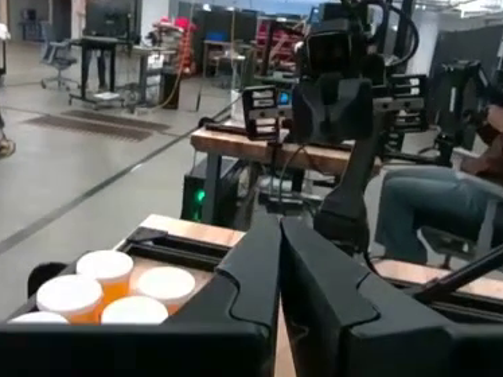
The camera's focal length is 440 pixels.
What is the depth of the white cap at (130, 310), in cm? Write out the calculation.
Physical span ≈ 4.2 cm
Opposite edges: (104, 310), (166, 310)
Span in the image = 166 − 104 = 62 px
Depth = focal length × physical span ÷ span in the image = 440 × 4.2 ÷ 62 = 29.8 cm
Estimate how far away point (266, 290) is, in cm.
6.7
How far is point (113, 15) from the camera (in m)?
5.468
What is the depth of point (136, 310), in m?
0.306
